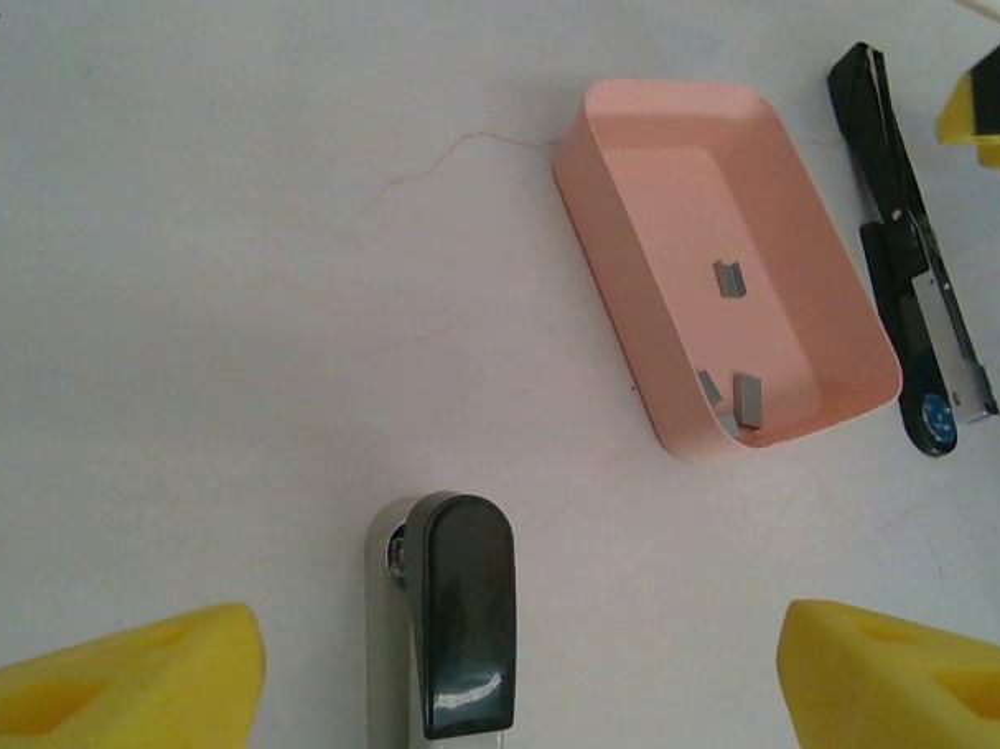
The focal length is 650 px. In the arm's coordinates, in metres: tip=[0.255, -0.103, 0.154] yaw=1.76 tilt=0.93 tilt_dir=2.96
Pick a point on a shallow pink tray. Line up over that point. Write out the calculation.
Shallow pink tray: pixel (682, 176)
Spot straight below the gripper: (337, 652)
Error right in the picture ~ 0.165 m
Error up in the picture ~ 0.245 m
Picture right, in the arm's axes = (cos(yaw), sin(yaw)) = (cos(1.76), sin(1.76)) = (-0.188, 0.982)
Picture up, in the arm's axes = (-sin(yaw), cos(yaw)) = (-0.982, -0.188)
Move = error right * picture right + error up * picture up = 0.165 * (-0.188, 0.982) + 0.245 * (-0.982, -0.188) = (-0.272, 0.116) m
Target = tip + move = (0.255, -0.103) + (-0.272, 0.116) = (-0.017, 0.013) m
Length of the move = sqrt((-0.272)**2 + 0.116**2) = 0.296 m
Already lined up (within 0.02 m)? 0.296 >= 0.02, so no
